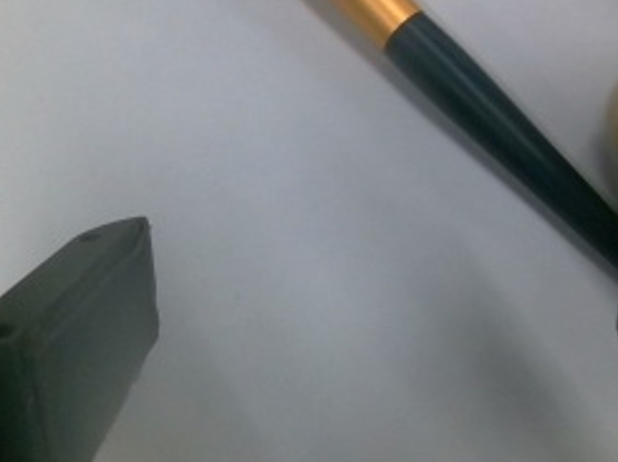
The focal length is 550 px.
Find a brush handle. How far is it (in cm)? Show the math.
Position in the image: (425, 51)
Endpoints: (497, 163), (533, 127)
Size in pixels = sqrt((533 - 497)^2 + (163 - 127)^2) = 51 px
Real size: about 1.3 cm
Distance = focal length * real size / size in pixels = 550 * 1.3 / 51 = 14.0 cm
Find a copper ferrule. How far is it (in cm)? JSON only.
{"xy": [374, 3], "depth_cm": 15.7}
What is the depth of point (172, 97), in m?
0.17
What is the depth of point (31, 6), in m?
0.18
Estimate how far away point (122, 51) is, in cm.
17.6
